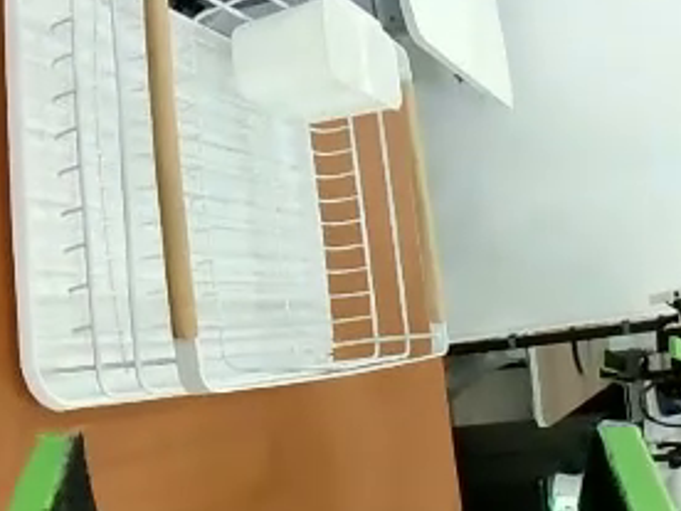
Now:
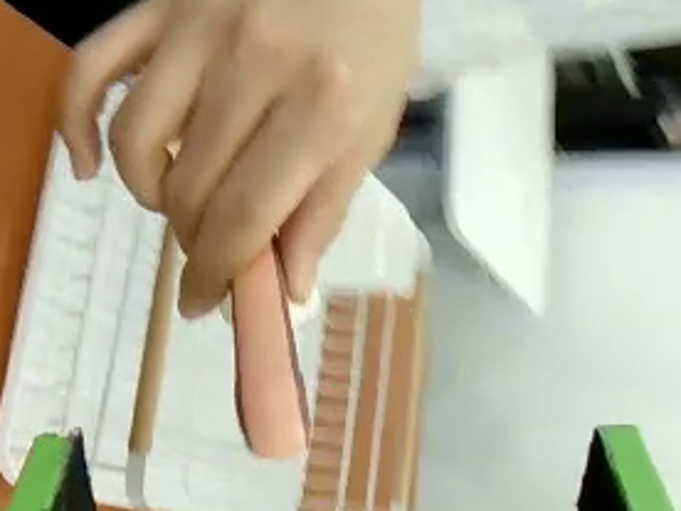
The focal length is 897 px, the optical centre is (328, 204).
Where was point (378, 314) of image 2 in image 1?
[371, 131]
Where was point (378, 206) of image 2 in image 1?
[350, 21]
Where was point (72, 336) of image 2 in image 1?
[73, 235]
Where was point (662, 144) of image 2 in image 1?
out of view
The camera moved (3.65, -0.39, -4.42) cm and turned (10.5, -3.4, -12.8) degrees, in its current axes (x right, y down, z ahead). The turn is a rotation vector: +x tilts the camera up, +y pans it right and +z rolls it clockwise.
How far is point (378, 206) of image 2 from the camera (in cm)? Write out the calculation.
In image 1: (350, 21)
Lens distortion: small
Without the rotation = (350, 21) rotated by (-10.5, 3.4, 12.8) degrees = (423, 201)
Shift in x = 423 − 378 = 45 px
Pixels from centre = 423 − 328 = 95 px
Depth = (focal length × move right − pixels from centre × move ahead) / shift = (897 × 3.65 − 95 × (-4.42)) / 45 = (3274.05 − (-419.9)) / 45 = 3693.95 / 45 = 82.1 cm
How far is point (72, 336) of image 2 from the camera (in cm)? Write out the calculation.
In image 1: (73, 235)
Lens distortion: too large to triangulate
Estimated depth ≈ 63.0 cm
